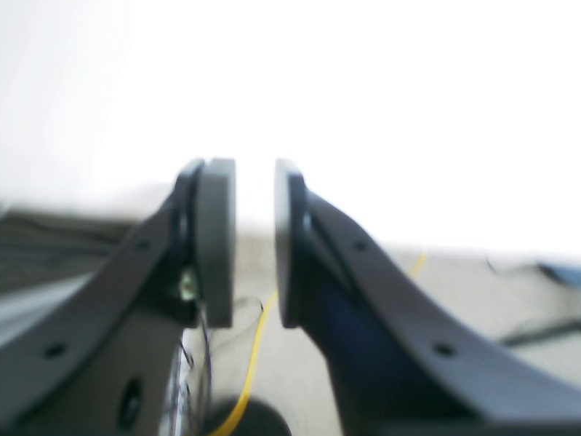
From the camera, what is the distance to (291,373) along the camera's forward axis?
2.953ft

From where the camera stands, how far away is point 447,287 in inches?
36.92

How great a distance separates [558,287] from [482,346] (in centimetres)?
107.6

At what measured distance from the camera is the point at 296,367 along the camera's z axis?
902mm

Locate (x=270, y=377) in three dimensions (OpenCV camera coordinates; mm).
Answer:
(-47, 354, 896)

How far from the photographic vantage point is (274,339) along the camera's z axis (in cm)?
89.9

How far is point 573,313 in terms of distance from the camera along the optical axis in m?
0.963

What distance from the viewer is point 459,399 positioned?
50 mm

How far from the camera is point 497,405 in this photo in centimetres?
4.9

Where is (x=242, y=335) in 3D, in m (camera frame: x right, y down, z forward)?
(-0.110, 0.262, 0.890)

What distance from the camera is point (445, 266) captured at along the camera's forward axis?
939 millimetres

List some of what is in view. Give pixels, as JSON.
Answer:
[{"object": "yellow cord", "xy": [245, 383]}]

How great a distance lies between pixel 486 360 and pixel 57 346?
0.200 feet
